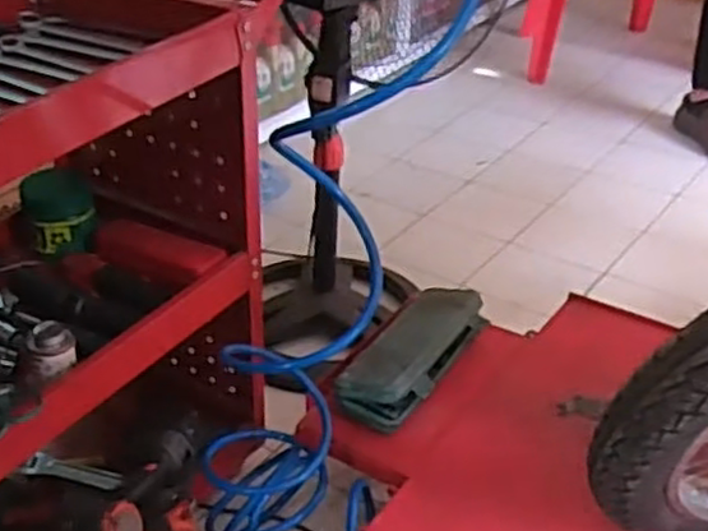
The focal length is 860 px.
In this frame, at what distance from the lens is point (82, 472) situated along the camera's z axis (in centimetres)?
119.4

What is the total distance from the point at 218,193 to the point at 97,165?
0.206 meters

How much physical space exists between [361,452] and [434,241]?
2.970 ft

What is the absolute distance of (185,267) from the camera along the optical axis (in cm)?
108.2

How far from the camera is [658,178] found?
2.317m

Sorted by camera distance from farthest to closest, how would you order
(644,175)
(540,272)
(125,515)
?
1. (644,175)
2. (540,272)
3. (125,515)

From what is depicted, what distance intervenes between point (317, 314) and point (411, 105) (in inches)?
44.01

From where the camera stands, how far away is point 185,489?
111.8cm

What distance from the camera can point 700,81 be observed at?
2.508 m

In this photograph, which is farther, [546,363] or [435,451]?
[546,363]

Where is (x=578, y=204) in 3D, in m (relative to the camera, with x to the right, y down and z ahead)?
(0.496, -0.131, 2.150)

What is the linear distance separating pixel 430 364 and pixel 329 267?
488 mm

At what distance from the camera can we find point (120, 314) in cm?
107.8

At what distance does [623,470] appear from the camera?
31.62 inches

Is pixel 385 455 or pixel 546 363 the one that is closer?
pixel 385 455

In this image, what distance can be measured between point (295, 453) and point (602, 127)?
171.6 cm

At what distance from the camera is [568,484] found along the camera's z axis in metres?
1.095

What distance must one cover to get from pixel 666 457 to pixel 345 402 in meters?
0.489

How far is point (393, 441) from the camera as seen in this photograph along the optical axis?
3.818 ft

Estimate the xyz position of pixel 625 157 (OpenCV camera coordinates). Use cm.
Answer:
(66.7, -26.4, 241.7)

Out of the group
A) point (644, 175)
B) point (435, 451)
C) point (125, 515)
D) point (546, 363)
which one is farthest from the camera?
point (644, 175)

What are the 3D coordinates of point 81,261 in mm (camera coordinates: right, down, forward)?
(-382, -8, 1156)

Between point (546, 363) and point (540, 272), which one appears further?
point (540, 272)
